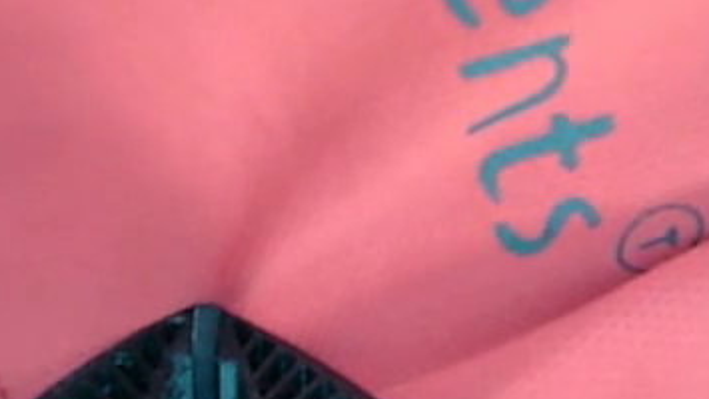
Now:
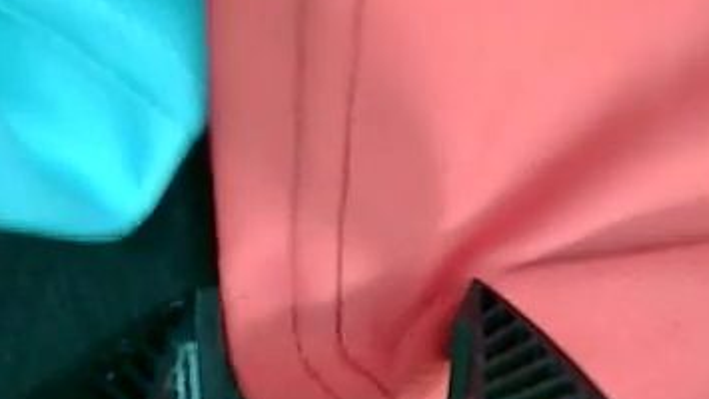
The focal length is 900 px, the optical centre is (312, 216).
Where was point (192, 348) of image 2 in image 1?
on the gripper
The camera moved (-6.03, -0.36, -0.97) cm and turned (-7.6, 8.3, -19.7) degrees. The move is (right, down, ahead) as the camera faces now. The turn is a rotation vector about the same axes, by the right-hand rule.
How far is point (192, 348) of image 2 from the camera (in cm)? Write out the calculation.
In image 1: it moves with the camera, so can't triangulate
Depth ≈ 12.6 cm
